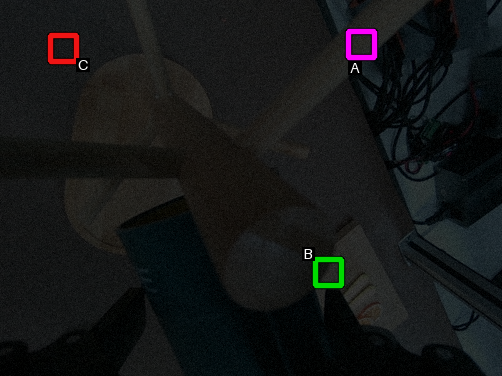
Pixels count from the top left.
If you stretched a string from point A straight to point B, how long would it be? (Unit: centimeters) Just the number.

45.6

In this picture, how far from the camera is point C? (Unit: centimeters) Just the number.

26.1

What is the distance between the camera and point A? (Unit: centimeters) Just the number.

7.4

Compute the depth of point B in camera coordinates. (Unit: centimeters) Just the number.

48.7

